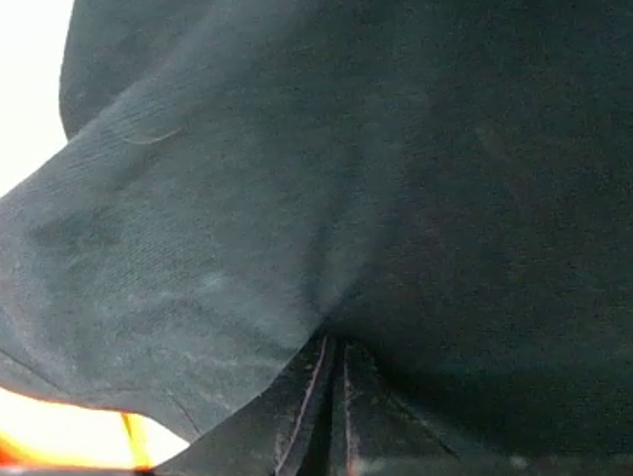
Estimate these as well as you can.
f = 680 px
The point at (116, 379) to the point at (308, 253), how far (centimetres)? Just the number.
7.8

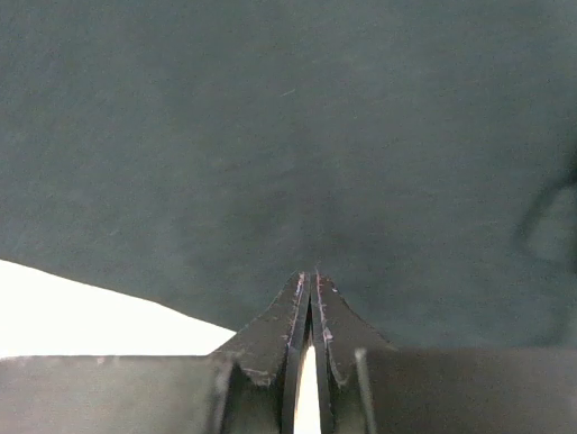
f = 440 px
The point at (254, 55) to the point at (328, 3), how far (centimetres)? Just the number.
4.0

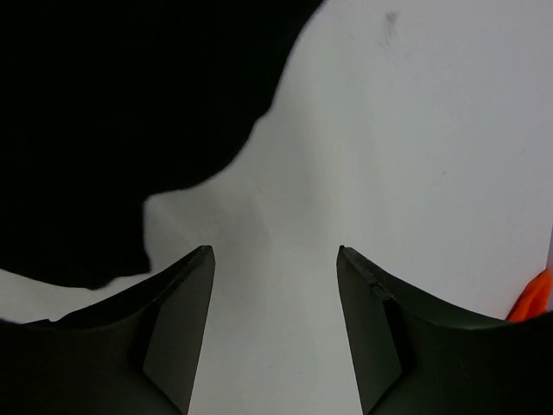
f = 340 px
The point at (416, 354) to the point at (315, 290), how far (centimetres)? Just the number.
20.0

